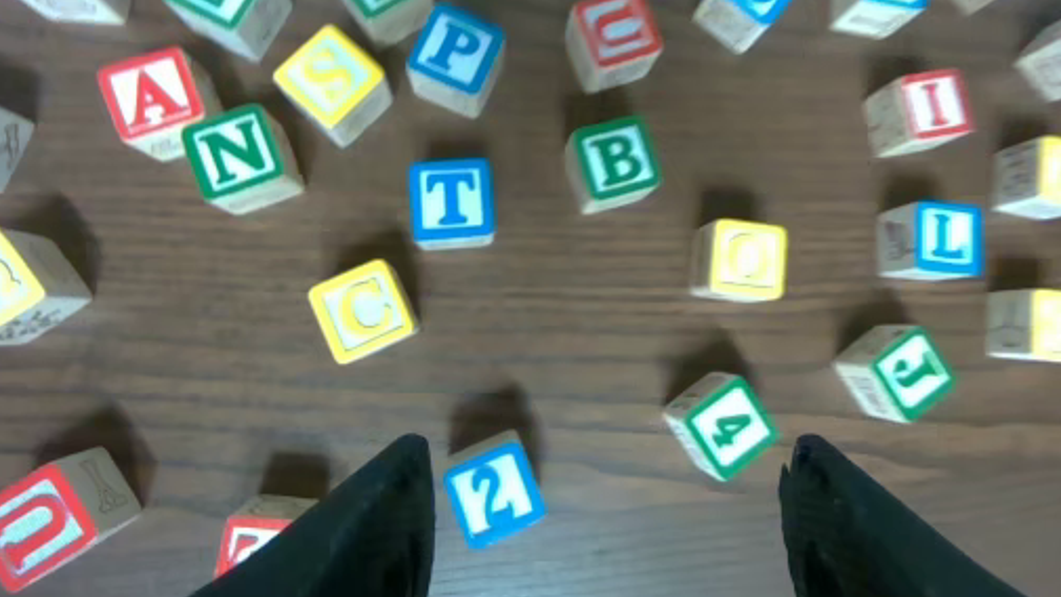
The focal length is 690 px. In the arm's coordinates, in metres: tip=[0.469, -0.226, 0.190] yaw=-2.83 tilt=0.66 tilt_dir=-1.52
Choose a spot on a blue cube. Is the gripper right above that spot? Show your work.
Blue cube: at (452, 192)
Going straight down, the gripper lands at: (509, 395)
Offset right in the picture: about -0.027 m
Offset up in the picture: about 0.077 m
Picture right, in the arm's axes = (cos(yaw), sin(yaw)) = (cos(-2.83), sin(-2.83)) = (-0.952, -0.307)
Picture up, in the arm's axes = (-sin(yaw), cos(yaw)) = (0.307, -0.952)
Move = offset right * picture right + offset up * picture up = -0.027 * (-0.952, -0.307) + 0.077 * (0.307, -0.952) = (0.049, -0.065) m
Goal = tip + move = (0.469, -0.226) + (0.049, -0.065) = (0.518, -0.291) m
Distance to move = sqrt(0.049^2 + (-0.065)^2) = 0.081 m
Lined up (within 0.02 m)? 0.081 >= 0.02, so no
